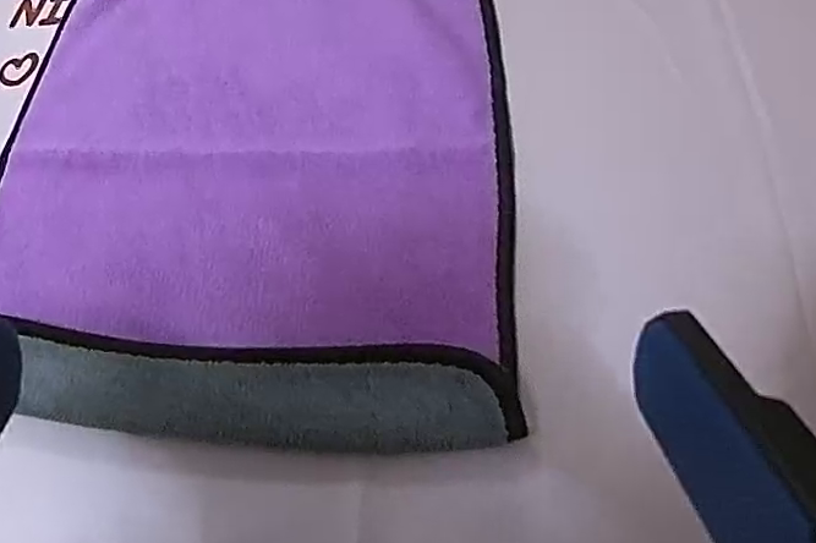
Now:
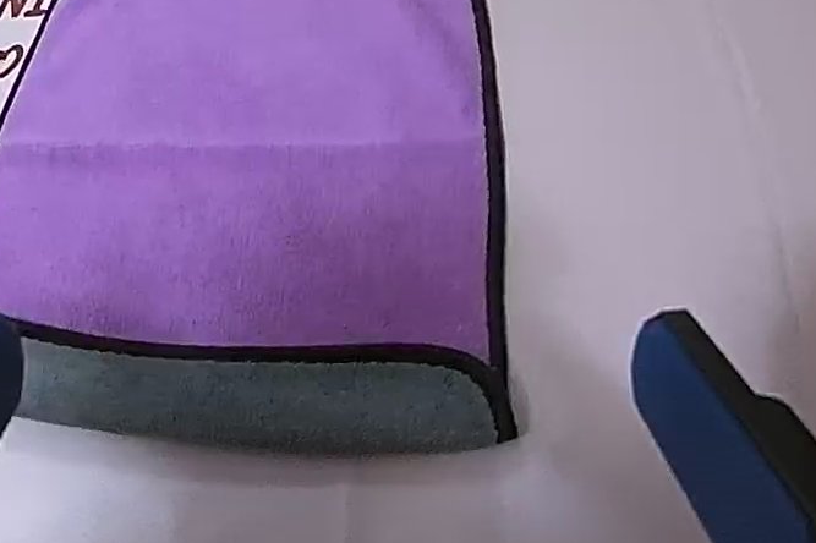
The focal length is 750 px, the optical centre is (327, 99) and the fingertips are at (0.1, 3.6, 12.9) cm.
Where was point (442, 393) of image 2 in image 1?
[453, 393]
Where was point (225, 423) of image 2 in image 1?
[238, 423]
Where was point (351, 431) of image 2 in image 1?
[362, 430]
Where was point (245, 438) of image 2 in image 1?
[258, 437]
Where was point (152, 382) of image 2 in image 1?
[168, 383]
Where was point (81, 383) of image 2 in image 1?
[98, 384]
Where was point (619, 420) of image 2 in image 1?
[623, 420]
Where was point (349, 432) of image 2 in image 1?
[360, 431]
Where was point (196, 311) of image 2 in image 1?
[211, 314]
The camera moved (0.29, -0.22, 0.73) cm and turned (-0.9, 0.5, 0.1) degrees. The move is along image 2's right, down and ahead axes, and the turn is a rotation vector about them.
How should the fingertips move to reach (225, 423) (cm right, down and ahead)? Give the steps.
Match in image 1: (238, 423)
Lens distortion: too large to triangulate
Depth ≈ 29.1 cm
Right of the camera ≈ -4.2 cm
Down from the camera ≈ 13.6 cm
Offset = (right, down, depth) − fingertips = (-4.2, 13.6, 29.1) − (0.1, 3.6, 12.9) = (-4.3, 10.0, 16.2) cm
Between the fingers? no
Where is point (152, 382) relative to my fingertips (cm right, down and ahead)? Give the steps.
Match in image 1: (168, 383)
Lens distortion: large, but it mostly cancels out here
Without the rotation = (168, 383) rotated by (0.9, -0.5, -0.1) degrees = (163, 370)
Disparity in y = 370 − 382 = -12 px
Pixels from centre = 370 − 99 = 271 px
Depth = (focal length × move down − pixels from centre × move ahead) ÷ disparity = (750 × (-0.22) − 271 × 0.73) ÷ (-12) = (-165 − 197.83) ÷ (-12) = -362.83 ÷ (-12) = 30.2 cm
Right of the camera ≈ -7.6 cm
Down from the camera ≈ 12.3 cm
Offset = (right, down, depth) − fingertips = (-7.6, 12.3, 30.2) − (0.1, 3.6, 12.9) = (-7.7, 8.7, 17.3) cm
Between the fingers? no
